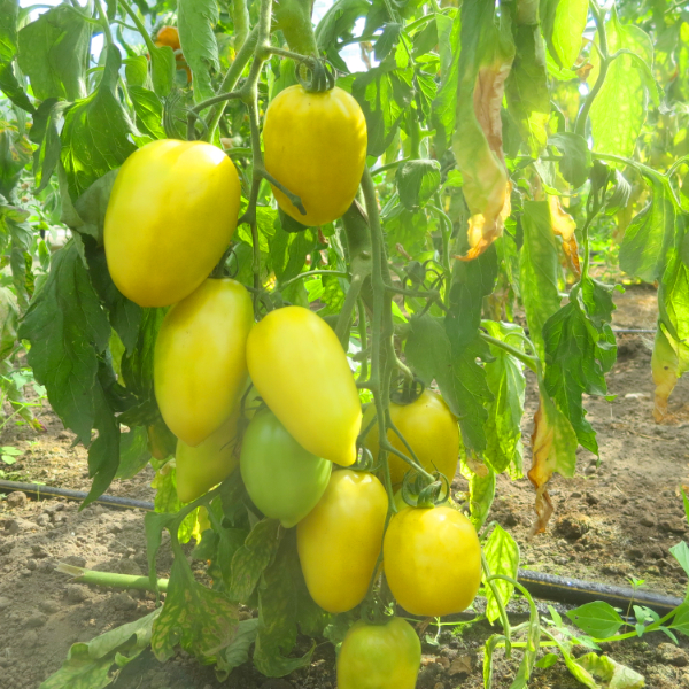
How far does the green tomato at (280, 471) sit from the point at (53, 297), in cm? Tell me briefly. Answer: Straight line: 18 centimeters.
How far does the point at (636, 68) sit from the yellow tomato at (202, 358), in cm? Tell me briefly. Answer: Straight line: 43 centimeters.
How far does the oval plum tomato at (170, 219) sit from the green leaf at (68, 339), in cm? Tell me briefly. Answer: Straight line: 14 centimeters.
How far does the point at (364, 493) sit from the point at (164, 209), in cm? Tell me briefly. Answer: Straight line: 21 centimeters.
what is distance of the oval plum tomato at (170, 219) to the camera
(in cm) Tell me briefly. Answer: Its depth is about 53 centimeters.
